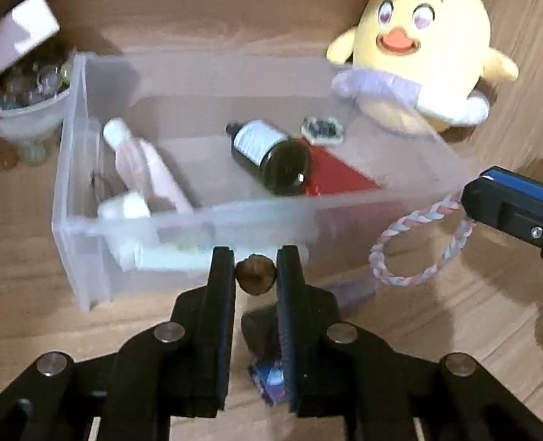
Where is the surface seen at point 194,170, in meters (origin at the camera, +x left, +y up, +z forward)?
(0.060, 0.038, 0.295)

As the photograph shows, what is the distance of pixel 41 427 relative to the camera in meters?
0.051

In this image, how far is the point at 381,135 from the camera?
329 mm

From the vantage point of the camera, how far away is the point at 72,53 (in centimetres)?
26.5

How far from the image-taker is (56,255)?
0.218 metres

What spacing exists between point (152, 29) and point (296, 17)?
0.519ft

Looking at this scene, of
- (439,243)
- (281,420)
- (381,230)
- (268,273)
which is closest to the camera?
(268,273)

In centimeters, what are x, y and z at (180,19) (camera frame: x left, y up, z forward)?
(8.8, 19.1, 32.6)

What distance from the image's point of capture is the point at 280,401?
7.55 inches

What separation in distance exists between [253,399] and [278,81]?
244 mm

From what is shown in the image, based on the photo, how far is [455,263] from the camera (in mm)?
289

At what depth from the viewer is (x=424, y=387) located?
0.069 m

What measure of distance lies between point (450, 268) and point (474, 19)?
0.236 m

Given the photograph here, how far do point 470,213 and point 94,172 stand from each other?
0.218 metres

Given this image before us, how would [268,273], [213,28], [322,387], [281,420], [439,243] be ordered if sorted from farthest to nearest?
1. [213,28]
2. [439,243]
3. [281,420]
4. [268,273]
5. [322,387]

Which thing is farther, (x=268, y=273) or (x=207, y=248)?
(x=207, y=248)

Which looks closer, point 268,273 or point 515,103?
point 268,273

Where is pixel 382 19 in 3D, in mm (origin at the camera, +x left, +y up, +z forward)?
(-114, 197, 335)

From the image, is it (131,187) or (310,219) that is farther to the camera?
(131,187)

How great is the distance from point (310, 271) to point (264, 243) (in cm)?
6.1

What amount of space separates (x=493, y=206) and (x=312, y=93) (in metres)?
0.226

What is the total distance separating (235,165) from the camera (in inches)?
12.13

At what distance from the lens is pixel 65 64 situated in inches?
9.96
